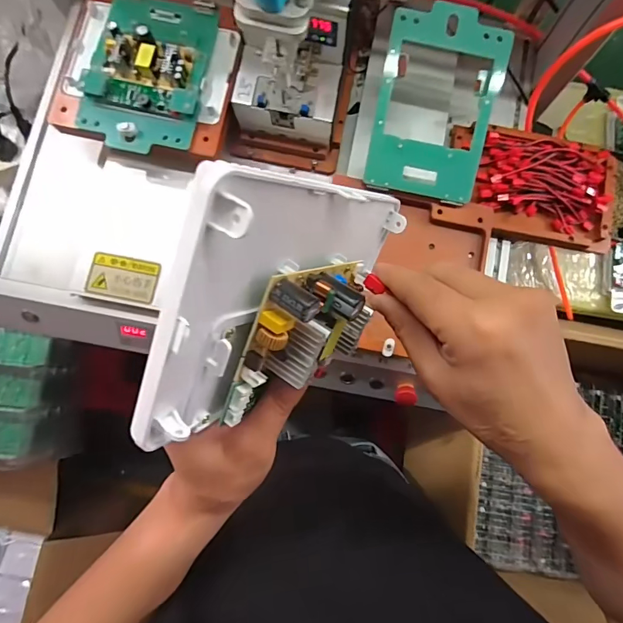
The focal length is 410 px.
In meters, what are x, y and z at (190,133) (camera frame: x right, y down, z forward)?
(-0.142, -0.210, 0.500)

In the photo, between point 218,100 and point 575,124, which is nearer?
point 218,100

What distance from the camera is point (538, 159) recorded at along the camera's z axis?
519 mm

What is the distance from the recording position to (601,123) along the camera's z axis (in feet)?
2.334

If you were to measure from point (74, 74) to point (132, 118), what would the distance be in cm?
8.6

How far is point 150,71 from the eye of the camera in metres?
0.500

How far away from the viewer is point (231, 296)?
0.182m

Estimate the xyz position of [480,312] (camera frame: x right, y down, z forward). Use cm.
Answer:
(8.1, 0.1, 19.1)

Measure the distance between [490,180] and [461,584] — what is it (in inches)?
18.32

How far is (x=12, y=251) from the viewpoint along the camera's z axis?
0.555 meters

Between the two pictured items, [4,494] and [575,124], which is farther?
[4,494]

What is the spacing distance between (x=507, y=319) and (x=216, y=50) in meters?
0.502

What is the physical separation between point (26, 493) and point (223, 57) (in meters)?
1.155

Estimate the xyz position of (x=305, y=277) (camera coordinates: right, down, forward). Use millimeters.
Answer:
(-3, -17, 207)

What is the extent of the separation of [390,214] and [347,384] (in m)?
0.302

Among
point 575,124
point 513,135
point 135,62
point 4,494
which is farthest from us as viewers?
point 4,494

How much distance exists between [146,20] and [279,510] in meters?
0.573

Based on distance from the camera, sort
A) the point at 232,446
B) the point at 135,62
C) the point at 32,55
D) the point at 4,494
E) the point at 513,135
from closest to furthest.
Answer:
the point at 232,446, the point at 135,62, the point at 513,135, the point at 32,55, the point at 4,494

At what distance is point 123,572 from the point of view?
0.277 m

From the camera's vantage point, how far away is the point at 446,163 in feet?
1.544

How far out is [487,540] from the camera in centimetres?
72.9

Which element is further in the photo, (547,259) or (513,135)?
(547,259)

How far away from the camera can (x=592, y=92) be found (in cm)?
61.2
